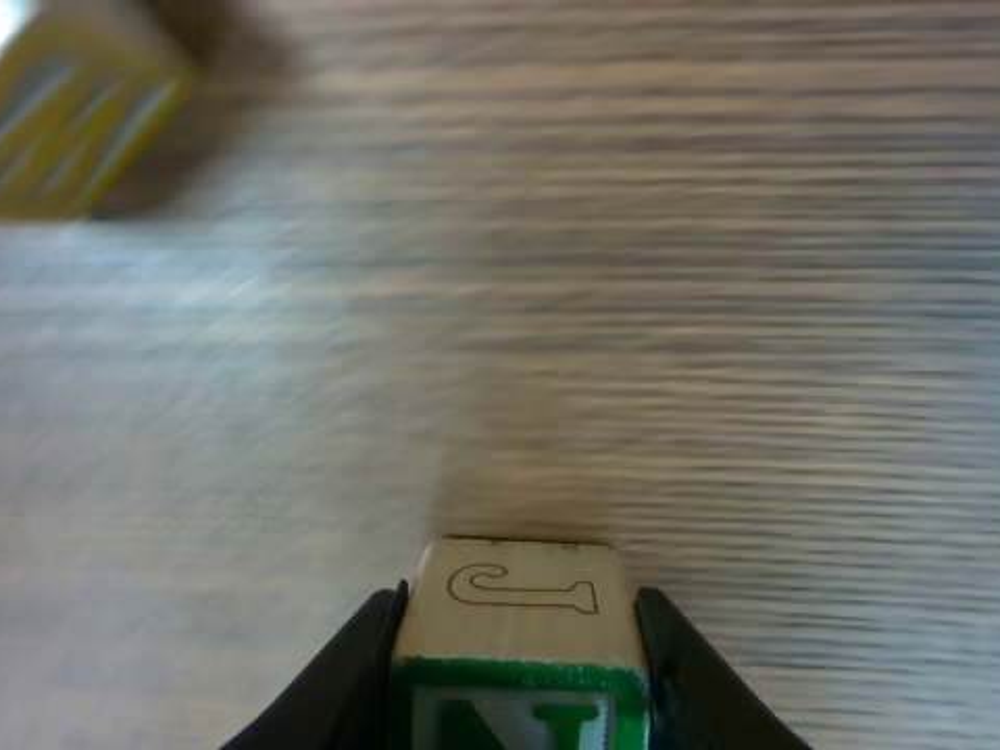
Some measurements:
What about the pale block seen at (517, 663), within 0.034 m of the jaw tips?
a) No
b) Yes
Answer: b) Yes
